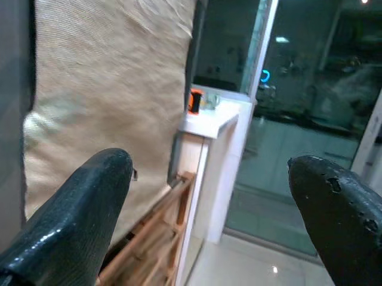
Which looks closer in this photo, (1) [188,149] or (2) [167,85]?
(2) [167,85]

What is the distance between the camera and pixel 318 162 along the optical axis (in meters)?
0.08

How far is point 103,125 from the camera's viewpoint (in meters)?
0.28

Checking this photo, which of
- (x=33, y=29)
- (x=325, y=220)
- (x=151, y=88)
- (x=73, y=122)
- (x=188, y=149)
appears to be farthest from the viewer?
(x=188, y=149)

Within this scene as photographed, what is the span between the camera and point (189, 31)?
0.45 metres

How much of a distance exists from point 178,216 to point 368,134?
0.90 meters

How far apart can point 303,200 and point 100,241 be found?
0.07m

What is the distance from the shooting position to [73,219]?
57mm

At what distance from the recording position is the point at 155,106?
379 mm

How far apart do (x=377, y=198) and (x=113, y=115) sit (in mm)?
268

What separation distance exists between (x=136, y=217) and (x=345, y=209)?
384mm

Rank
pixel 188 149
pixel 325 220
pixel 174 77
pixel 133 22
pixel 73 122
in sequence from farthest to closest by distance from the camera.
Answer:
1. pixel 188 149
2. pixel 174 77
3. pixel 133 22
4. pixel 73 122
5. pixel 325 220

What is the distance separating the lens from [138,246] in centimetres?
44.4

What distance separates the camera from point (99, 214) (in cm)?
6.9

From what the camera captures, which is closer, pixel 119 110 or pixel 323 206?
pixel 323 206

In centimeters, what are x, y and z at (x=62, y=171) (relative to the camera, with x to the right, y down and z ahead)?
(-12.8, 3.1, 23.6)

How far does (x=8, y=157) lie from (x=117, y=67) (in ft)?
0.47

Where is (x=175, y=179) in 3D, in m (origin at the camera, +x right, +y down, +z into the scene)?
(-0.043, 0.102, 0.625)

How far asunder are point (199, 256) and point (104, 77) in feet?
3.55

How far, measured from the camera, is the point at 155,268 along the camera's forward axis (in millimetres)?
592

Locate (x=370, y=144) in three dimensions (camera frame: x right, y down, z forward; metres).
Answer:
(0.786, 0.021, 1.048)

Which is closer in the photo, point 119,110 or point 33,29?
point 33,29

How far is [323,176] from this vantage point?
0.08m
